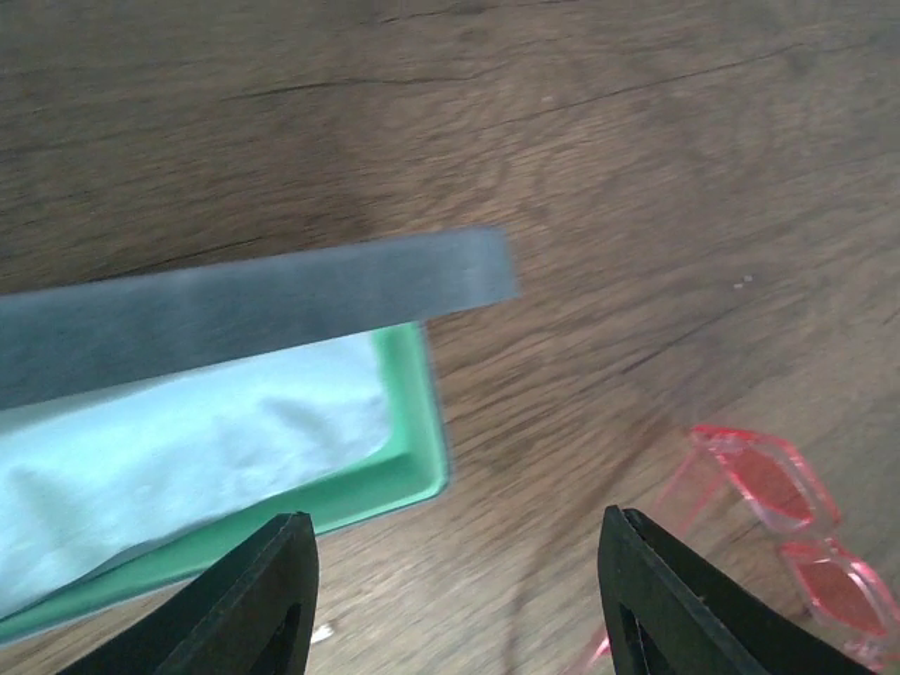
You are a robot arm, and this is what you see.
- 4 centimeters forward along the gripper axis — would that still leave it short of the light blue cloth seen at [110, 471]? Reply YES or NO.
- YES.
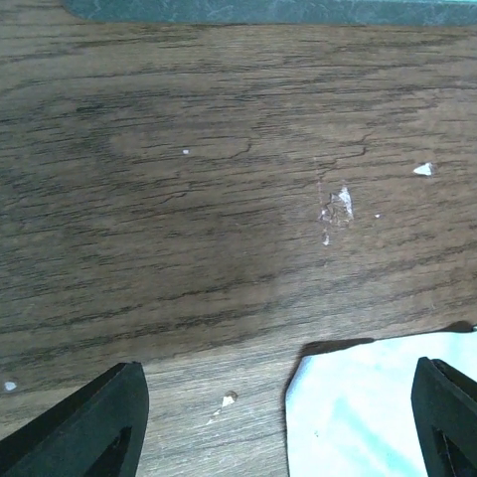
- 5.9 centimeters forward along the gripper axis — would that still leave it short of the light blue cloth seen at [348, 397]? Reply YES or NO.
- NO.
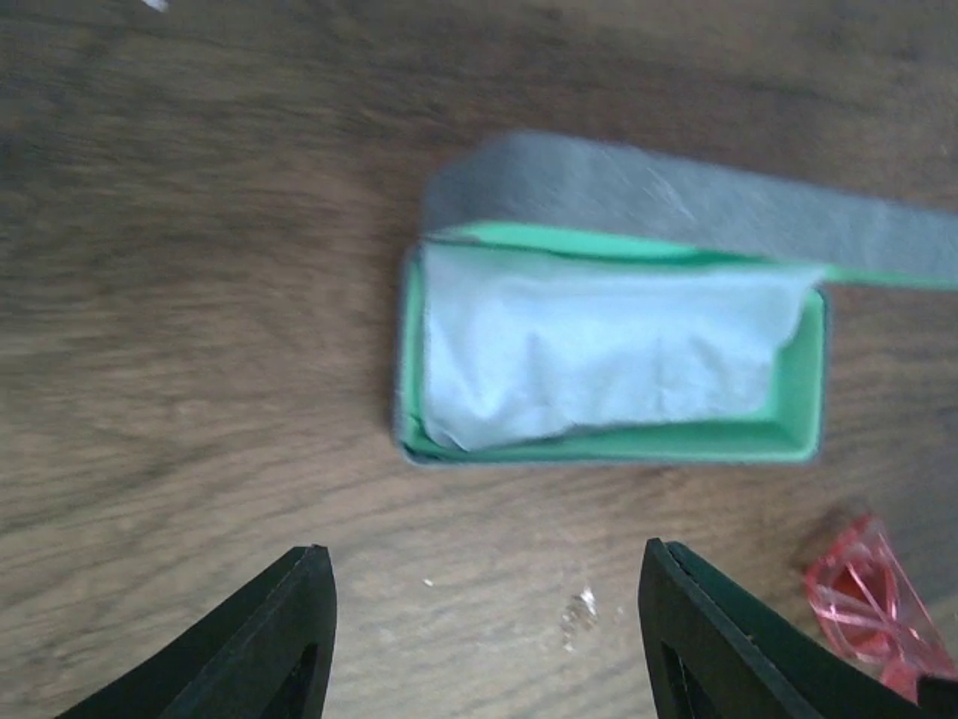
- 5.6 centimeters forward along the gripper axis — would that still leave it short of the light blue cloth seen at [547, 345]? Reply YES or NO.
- YES.
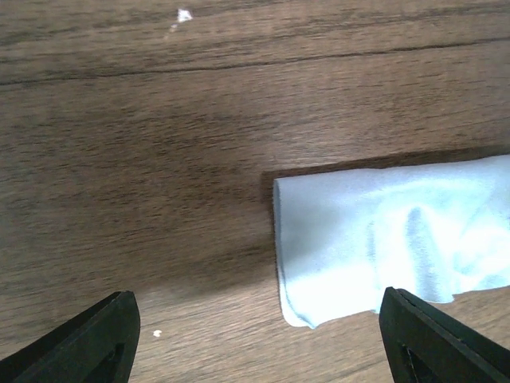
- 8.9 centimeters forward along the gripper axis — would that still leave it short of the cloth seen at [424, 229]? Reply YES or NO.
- NO.
